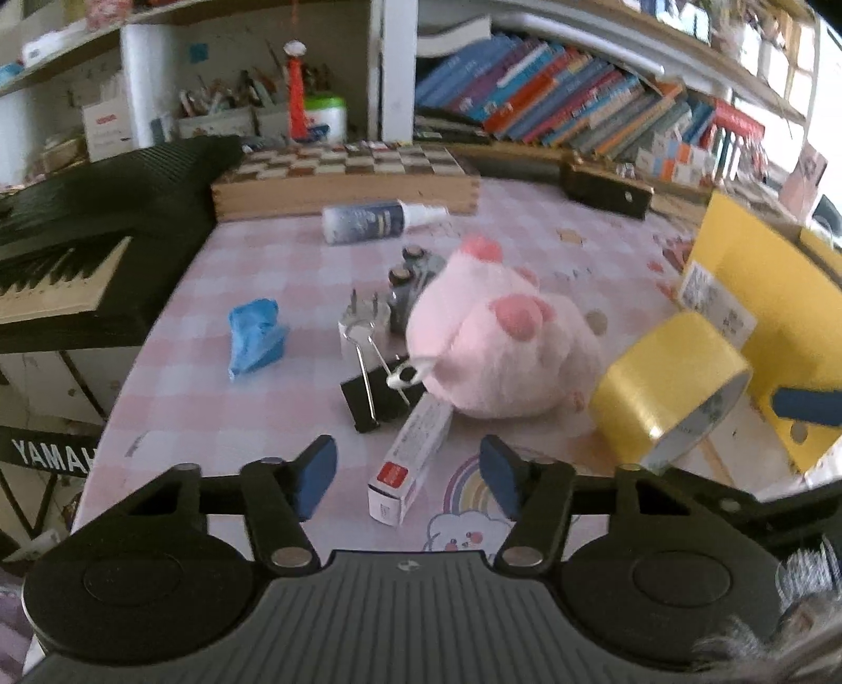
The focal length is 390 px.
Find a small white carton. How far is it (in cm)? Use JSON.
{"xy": [393, 490], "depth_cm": 14.5}
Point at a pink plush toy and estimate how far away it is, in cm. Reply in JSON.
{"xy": [507, 348], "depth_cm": 15.0}
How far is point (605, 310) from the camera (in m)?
0.290
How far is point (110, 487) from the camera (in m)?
0.157
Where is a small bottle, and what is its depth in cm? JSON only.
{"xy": [384, 219], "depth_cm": 33.9}
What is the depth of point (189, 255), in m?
0.328
